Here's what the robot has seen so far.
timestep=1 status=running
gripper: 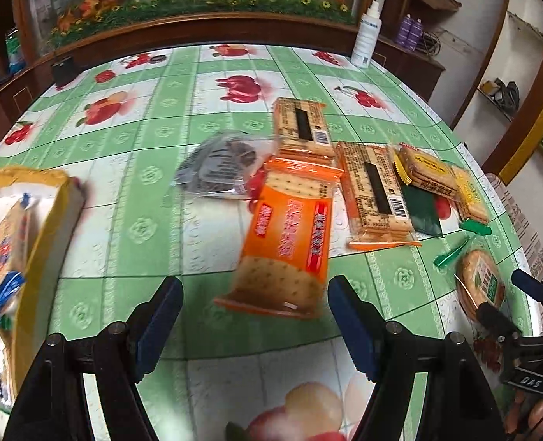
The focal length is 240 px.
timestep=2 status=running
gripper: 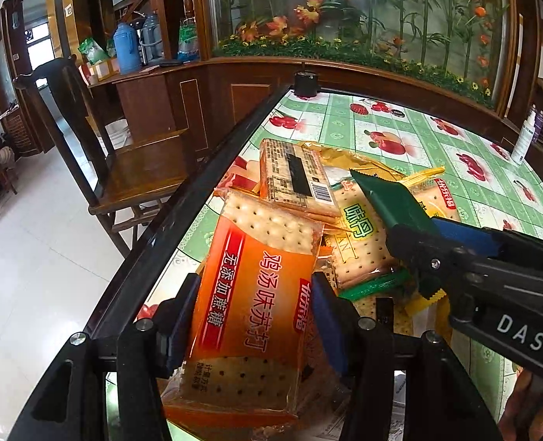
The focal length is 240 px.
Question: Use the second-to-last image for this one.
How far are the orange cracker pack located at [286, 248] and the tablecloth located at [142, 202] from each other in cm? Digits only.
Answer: 12.5

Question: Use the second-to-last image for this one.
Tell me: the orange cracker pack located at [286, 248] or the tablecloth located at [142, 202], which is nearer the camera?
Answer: orange cracker pack

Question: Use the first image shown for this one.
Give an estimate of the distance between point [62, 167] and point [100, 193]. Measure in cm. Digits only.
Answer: 8.6

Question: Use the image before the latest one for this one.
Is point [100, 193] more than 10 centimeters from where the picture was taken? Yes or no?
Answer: Yes.

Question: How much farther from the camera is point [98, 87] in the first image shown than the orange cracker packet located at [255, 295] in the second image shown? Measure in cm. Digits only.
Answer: 19.1

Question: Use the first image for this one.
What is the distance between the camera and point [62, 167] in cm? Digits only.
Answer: 19.0

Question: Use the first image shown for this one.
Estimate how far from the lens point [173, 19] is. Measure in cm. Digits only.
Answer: 71.8

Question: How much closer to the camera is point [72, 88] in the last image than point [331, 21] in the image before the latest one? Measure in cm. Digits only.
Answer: 36.6

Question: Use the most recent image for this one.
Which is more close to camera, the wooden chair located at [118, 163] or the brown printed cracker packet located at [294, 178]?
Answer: brown printed cracker packet

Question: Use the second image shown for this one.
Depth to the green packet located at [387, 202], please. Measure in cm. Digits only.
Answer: 13.6

